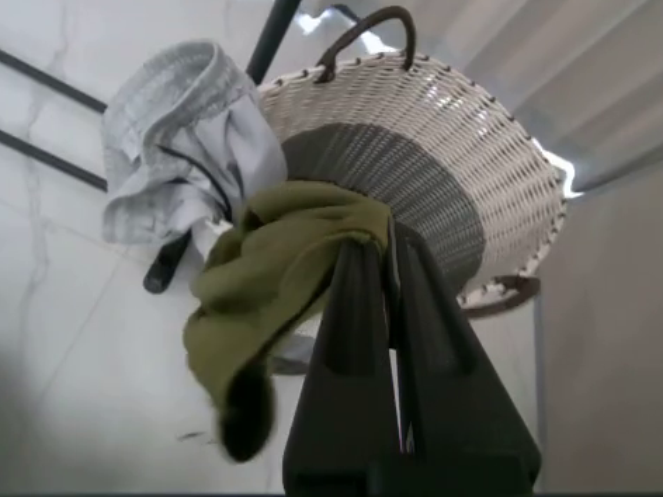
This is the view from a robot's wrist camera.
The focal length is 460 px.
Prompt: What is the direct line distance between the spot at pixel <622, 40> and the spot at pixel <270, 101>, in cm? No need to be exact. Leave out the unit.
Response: 101

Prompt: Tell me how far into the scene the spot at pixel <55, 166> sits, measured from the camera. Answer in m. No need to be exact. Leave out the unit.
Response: 0.78

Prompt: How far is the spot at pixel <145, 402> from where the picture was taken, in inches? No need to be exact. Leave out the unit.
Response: 28

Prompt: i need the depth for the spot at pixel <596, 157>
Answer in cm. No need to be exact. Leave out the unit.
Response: 133

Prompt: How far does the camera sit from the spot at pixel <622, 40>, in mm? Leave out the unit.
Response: 1047

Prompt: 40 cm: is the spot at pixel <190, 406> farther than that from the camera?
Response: Yes

